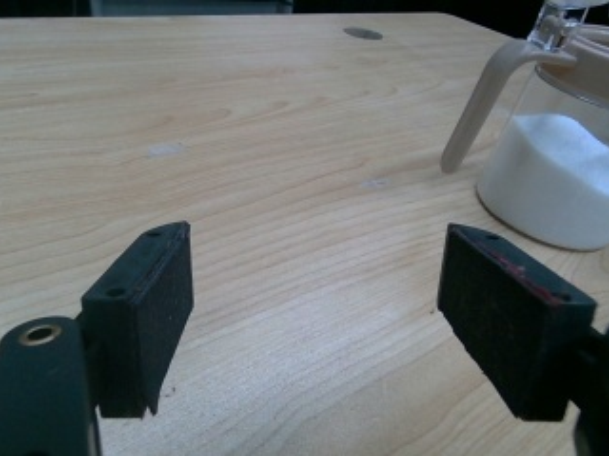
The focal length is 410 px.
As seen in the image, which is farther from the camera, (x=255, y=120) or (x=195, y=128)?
(x=255, y=120)

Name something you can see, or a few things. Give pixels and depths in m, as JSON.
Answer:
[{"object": "jar", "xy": [581, 160], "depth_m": 0.202}]

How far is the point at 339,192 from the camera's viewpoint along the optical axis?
0.24 meters

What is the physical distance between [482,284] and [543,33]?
157mm

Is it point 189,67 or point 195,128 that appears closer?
point 195,128

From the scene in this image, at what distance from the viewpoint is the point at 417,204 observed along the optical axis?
0.24 m

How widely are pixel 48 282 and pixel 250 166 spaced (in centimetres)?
12.5

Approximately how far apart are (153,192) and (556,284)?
184 mm

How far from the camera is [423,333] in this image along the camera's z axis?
169 millimetres

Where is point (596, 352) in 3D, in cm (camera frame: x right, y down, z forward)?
(4.5, 1.9, 6.7)

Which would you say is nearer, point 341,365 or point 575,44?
point 341,365

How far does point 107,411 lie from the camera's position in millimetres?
69

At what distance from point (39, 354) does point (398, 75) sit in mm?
412

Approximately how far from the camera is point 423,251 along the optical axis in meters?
0.21

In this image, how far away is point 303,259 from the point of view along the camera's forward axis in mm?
190

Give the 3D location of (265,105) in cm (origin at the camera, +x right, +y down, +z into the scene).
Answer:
(-3.0, -9.2, 31.0)

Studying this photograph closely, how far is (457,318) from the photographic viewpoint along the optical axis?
0.10 metres

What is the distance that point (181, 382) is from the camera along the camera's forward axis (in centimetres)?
13.5
